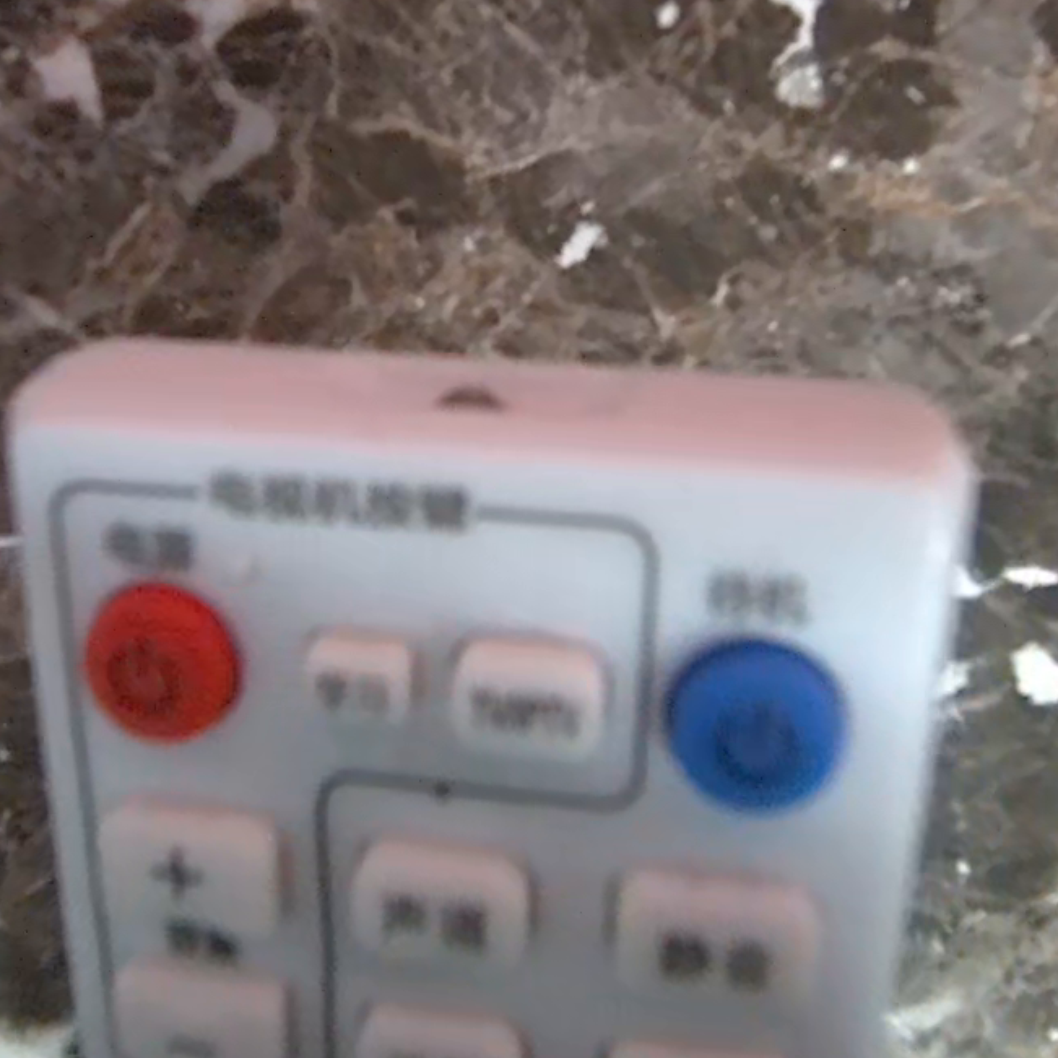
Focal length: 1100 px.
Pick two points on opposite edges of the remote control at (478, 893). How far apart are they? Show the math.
Physical span: about 4.8 cm
Endpoints: (60, 893), (907, 893)
Span in the image = 907 - 60 = 847 px
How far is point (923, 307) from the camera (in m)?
0.124
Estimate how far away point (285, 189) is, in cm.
11.2
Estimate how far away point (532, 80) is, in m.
0.115
